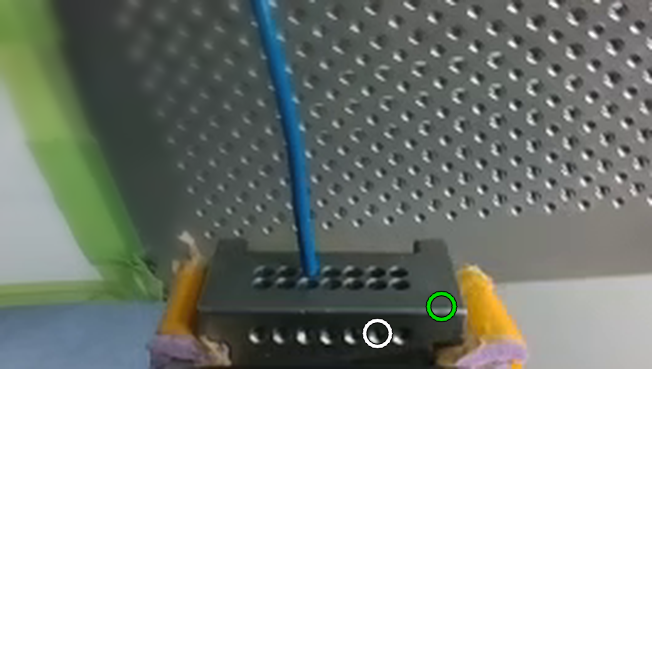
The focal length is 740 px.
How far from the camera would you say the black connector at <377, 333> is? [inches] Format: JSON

{"value_in": 4.9}

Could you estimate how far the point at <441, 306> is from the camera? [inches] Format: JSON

{"value_in": 4.9}

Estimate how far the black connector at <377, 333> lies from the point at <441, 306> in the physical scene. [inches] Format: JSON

{"value_in": 0.5}

